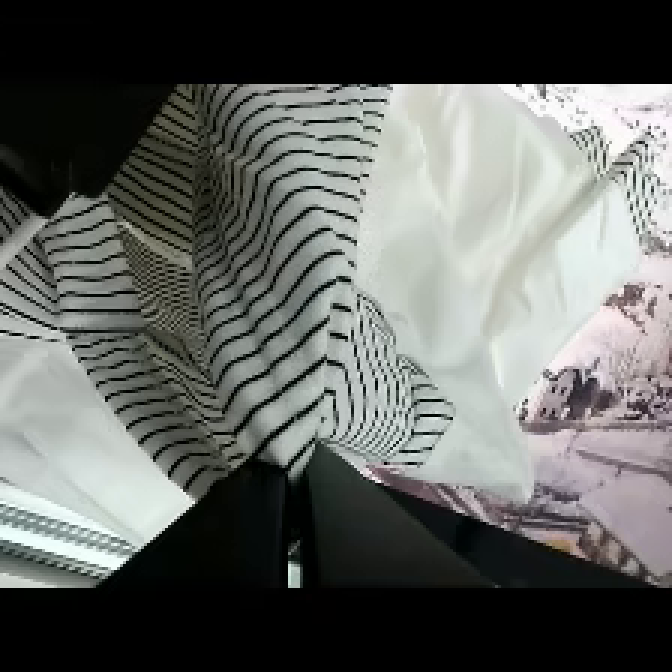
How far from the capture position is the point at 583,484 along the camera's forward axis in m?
0.41

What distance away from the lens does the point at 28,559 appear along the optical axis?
13.61 inches

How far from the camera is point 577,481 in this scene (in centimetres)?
40.6

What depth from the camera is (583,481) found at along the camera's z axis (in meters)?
0.41
